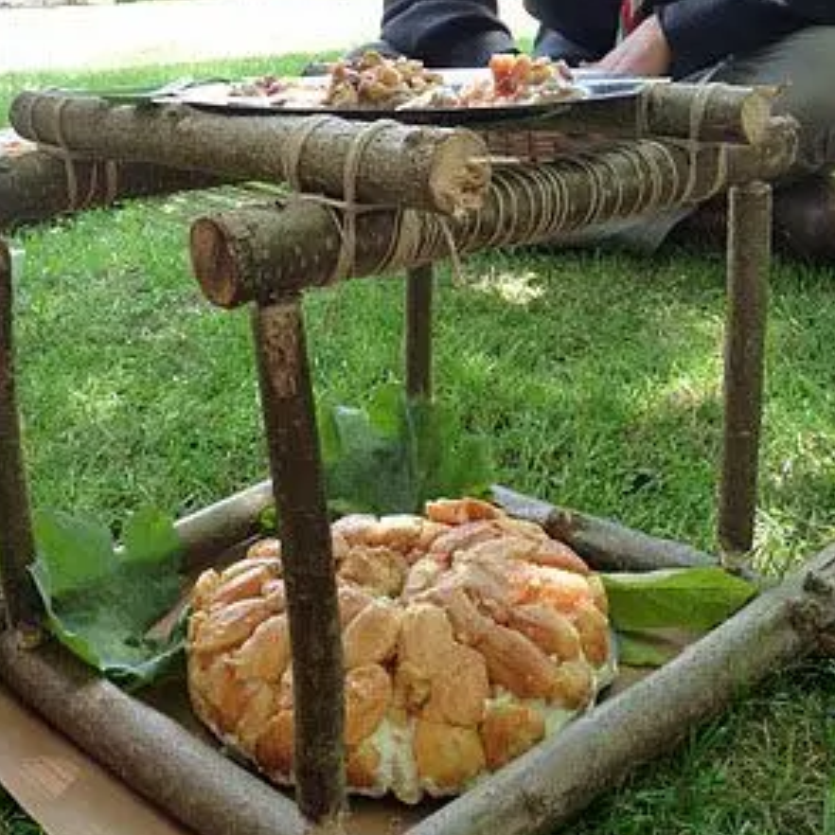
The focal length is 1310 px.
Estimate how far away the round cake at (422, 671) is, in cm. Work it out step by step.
Endpoints: (184, 652), (615, 652)
Real size ≈ 33.7 cm
Apparent size = 615 − 184 = 431 px
Depth = focal length × real size ÷ apparent size = 1310 × 33.7 ÷ 431 = 102.4 cm
